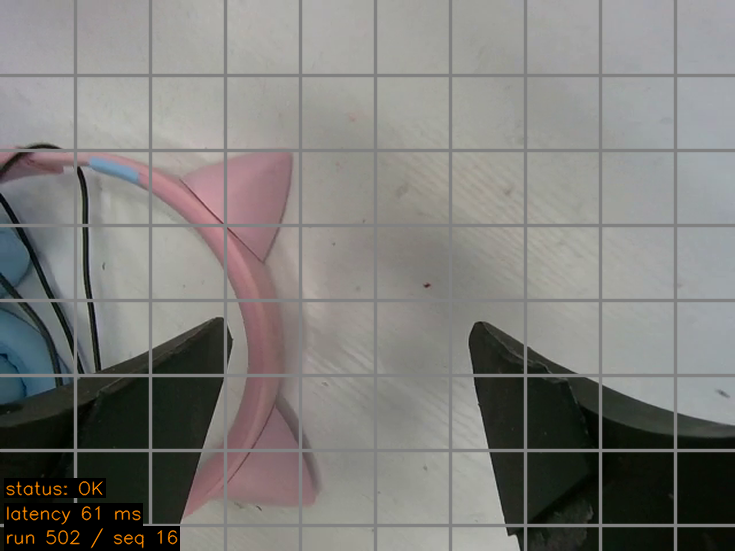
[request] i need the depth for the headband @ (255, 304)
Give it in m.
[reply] Along the camera's viewing axis, the headband @ (255, 304) is 0.200 m out.
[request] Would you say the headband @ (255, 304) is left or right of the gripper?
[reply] The headband @ (255, 304) lies to the gripper's left.
